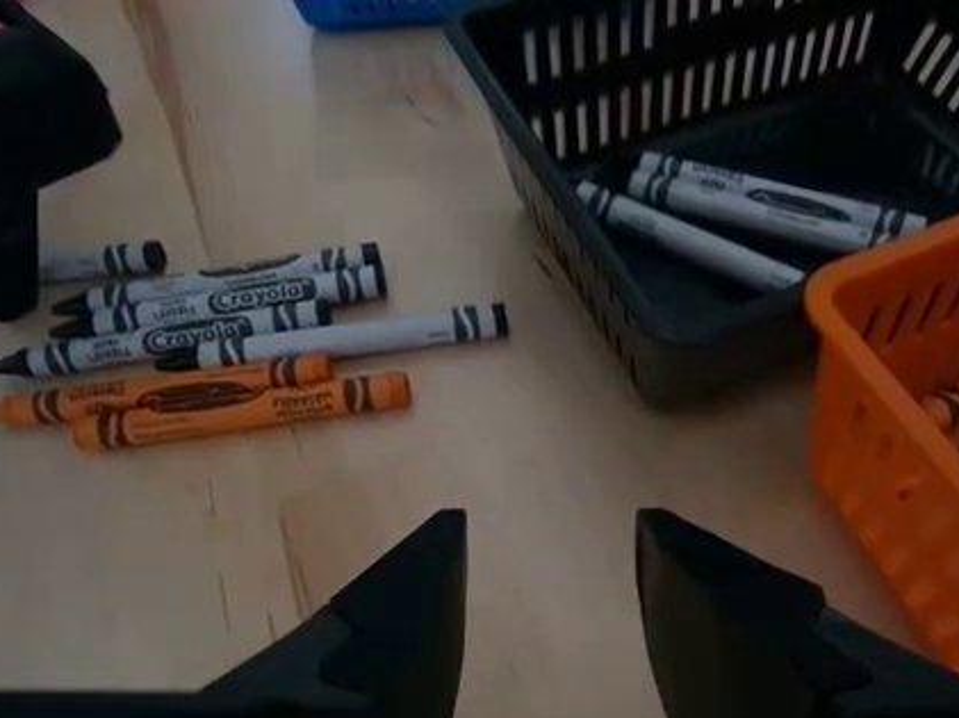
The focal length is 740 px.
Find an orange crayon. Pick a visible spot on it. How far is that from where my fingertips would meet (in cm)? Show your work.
Where the fingertips would meet: at (568, 546), depth ≈ 11.0 cm
Orange crayon: at (365, 395), depth ≈ 18.0 cm
Forward = object depth - fingertip depth = 18.0 - 11.0 = 7.0 cm
Right of the fingertips ≈ -4.3 cm
Down from the fingertips ≈ -2.4 cm
Straight-line distance = sqrt(forward^2 + right^2 + down^2) = sqrt(7.0^2 + (-4.3)^2 + (-2.4)^2) = 8.6 cm
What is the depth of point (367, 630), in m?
0.067
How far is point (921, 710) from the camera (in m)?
0.049
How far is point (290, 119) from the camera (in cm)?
24.7
